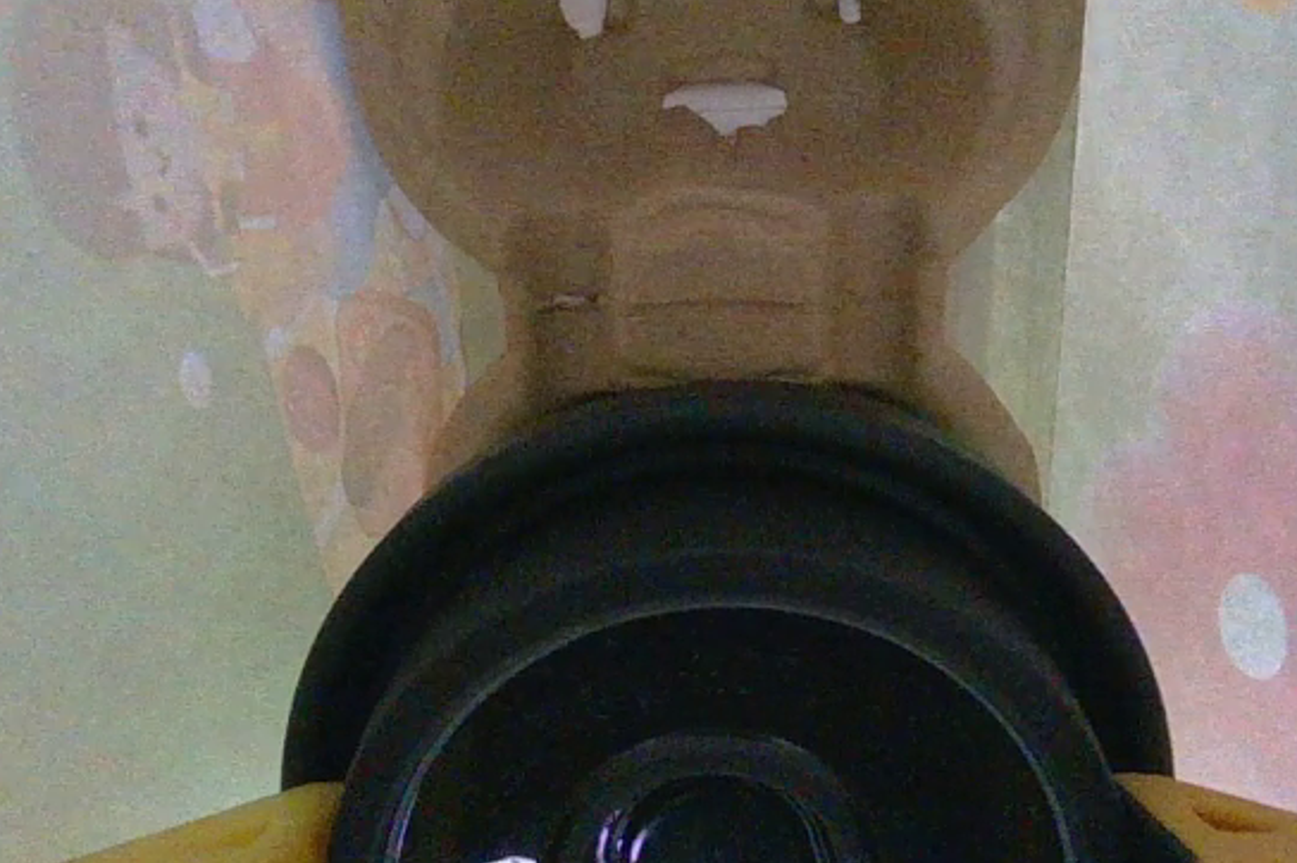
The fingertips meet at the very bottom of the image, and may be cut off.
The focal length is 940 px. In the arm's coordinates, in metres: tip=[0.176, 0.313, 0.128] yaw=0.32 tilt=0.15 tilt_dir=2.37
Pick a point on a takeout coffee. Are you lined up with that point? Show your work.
Takeout coffee: pixel (728, 716)
Going straight down, the gripper lands at: (731, 833)
Error right in the picture ≈ 0.001 m
Error up in the picture ≈ 0.018 m
Picture right, in the arm's axes = (cos(yaw), sin(yaw)) = (cos(0.32), sin(0.32)) = (0.949, 0.315)
Picture up, in the arm's axes = (-sin(yaw), cos(yaw)) = (-0.315, 0.949)
Move = error right × picture right + error up × picture up = 0.001 × (0.949, 0.315) + 0.018 × (-0.315, 0.949) = (-0.005, 0.017) m
Goal = tip + move = (0.176, 0.313) + (-0.005, 0.017) = (0.171, 0.330) m
Length of the move = √((-0.005)² + 0.017²) = 0.018 m
Lined up (within 0.02 m)? 0.018 < 0.02, so yes
